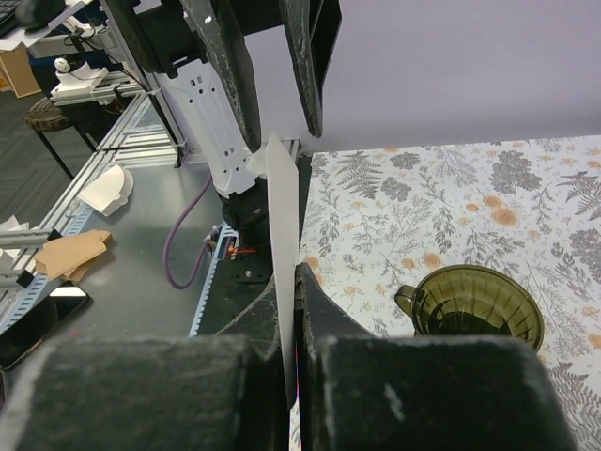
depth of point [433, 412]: 30 millimeters
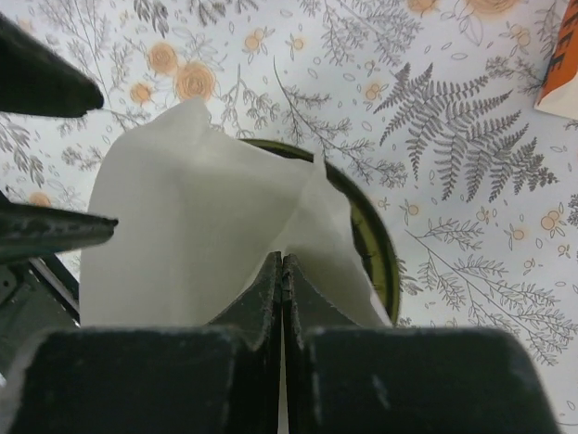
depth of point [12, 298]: 389 millimeters
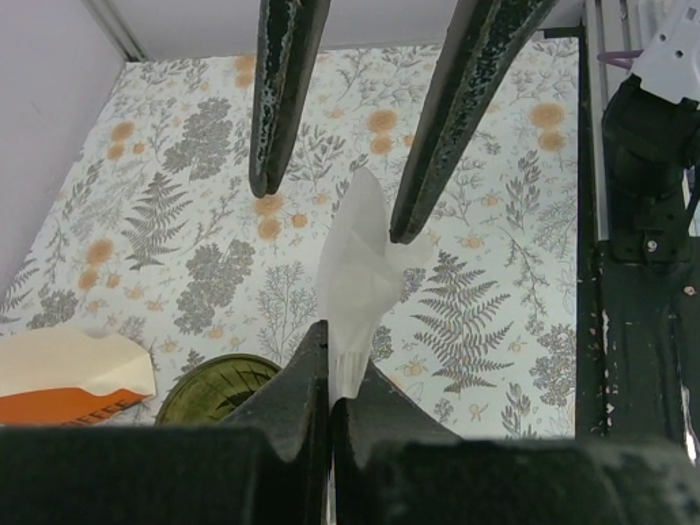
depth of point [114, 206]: 734 millimeters
